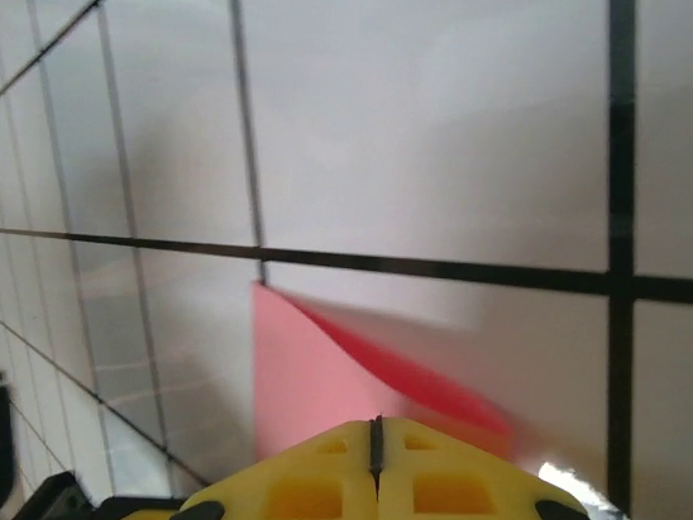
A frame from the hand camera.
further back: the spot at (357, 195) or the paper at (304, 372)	paper at (304, 372)
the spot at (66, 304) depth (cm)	32.9
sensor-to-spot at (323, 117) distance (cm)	11.8
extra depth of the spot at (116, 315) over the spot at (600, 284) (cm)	17.8
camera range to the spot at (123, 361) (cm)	26.1
